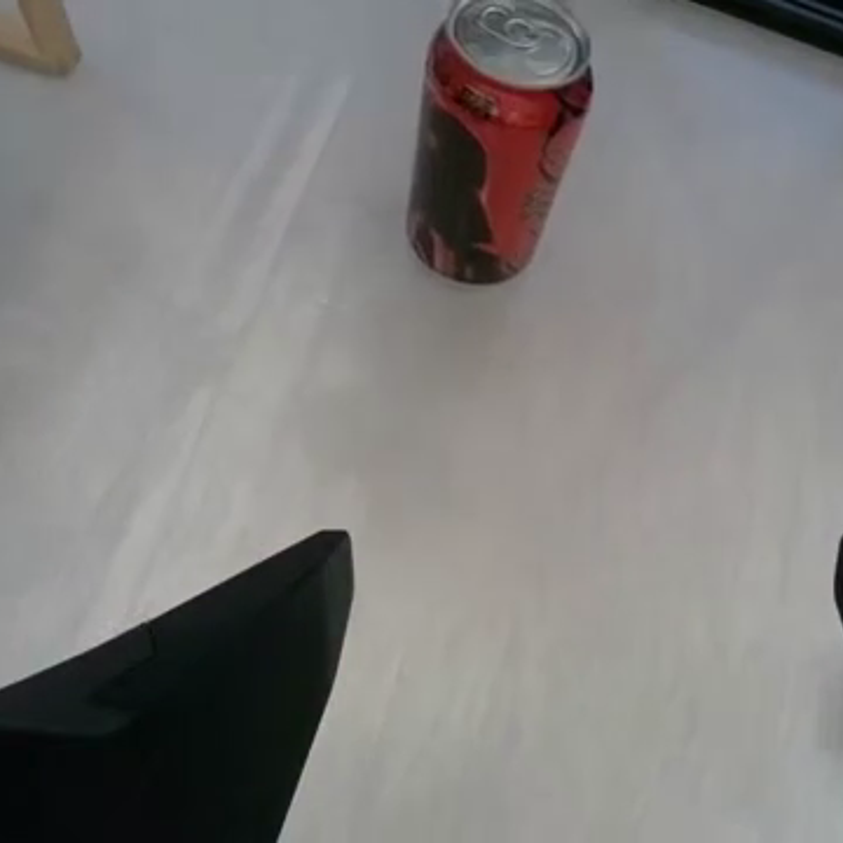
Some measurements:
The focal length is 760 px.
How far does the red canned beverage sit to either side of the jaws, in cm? left by 1.6 cm
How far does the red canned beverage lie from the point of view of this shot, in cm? 28.0 cm
